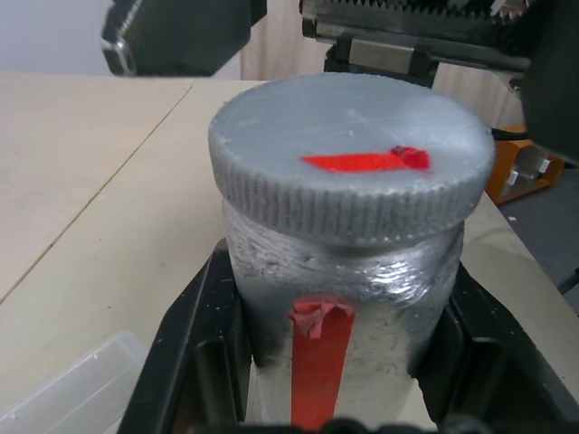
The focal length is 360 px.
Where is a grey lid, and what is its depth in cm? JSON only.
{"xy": [288, 119], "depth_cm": 6.0}
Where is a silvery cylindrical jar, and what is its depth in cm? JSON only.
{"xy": [317, 234], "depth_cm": 5.1}
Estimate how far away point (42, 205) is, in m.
0.348
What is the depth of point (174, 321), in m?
0.062
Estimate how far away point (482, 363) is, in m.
0.061
